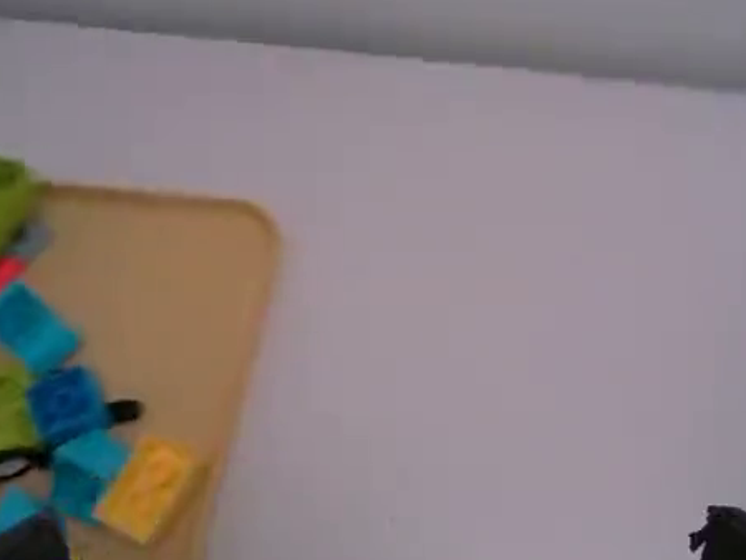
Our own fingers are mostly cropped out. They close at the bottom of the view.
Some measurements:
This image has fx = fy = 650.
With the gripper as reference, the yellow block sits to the left.
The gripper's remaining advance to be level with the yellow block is 18 centimeters.
